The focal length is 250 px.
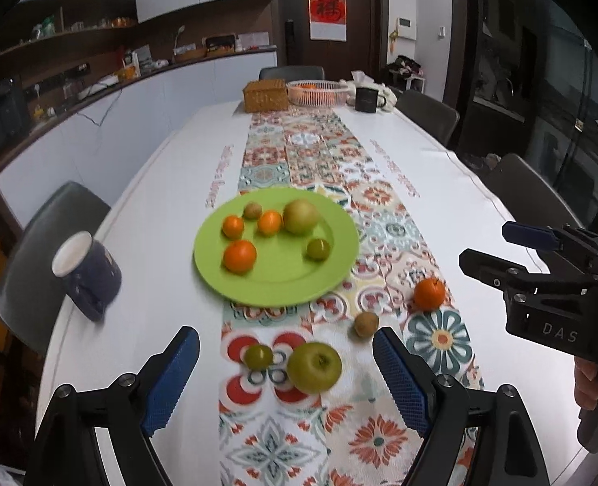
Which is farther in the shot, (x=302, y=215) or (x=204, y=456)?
(x=302, y=215)

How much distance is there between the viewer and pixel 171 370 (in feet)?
0.25

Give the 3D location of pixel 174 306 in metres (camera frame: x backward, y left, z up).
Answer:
(-0.272, 0.153, -0.077)

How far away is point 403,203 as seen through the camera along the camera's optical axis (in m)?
0.41

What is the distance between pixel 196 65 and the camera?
4.631 ft

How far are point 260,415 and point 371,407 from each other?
106 mm

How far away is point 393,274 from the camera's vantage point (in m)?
0.31

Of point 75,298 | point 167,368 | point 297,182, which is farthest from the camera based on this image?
point 297,182

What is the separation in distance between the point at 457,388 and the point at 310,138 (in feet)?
2.12

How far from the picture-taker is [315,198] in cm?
38.8

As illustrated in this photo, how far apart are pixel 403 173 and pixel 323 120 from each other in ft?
1.23

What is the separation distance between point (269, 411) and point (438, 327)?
210 mm

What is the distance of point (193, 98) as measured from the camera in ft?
5.23

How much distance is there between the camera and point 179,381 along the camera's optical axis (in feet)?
0.26

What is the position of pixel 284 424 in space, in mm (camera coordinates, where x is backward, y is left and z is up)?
(-184, 11, -165)

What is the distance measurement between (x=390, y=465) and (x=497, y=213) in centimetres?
51.8

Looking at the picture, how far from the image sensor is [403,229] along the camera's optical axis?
36.7 cm

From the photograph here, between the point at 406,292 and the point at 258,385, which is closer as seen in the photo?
the point at 258,385

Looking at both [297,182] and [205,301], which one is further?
[297,182]

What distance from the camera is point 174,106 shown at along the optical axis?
1.60 meters

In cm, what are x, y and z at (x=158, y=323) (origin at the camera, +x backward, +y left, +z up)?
(-25.5, 16.9, -9.5)

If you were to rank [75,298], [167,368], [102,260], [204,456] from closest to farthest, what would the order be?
[167,368]
[204,456]
[75,298]
[102,260]

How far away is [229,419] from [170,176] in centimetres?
50.7
